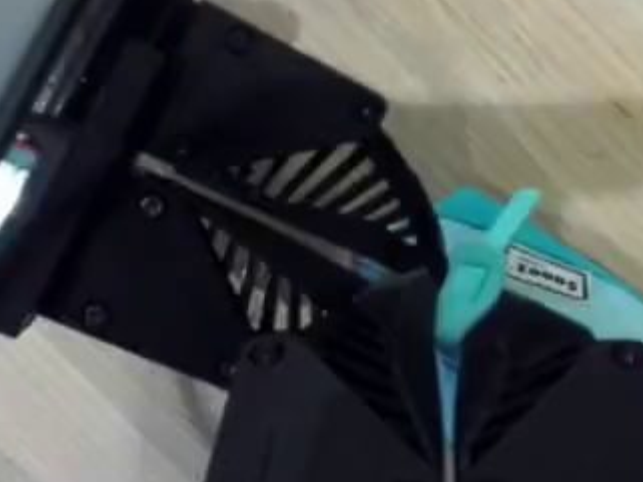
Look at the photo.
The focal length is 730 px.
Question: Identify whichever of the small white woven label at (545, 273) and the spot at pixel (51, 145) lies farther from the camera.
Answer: The small white woven label at (545, 273) is the more distant one.

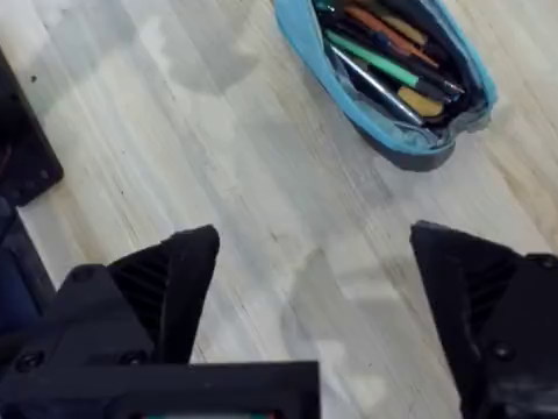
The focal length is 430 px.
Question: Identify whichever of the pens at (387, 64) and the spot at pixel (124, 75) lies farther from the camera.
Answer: The spot at pixel (124, 75) is the more distant one.

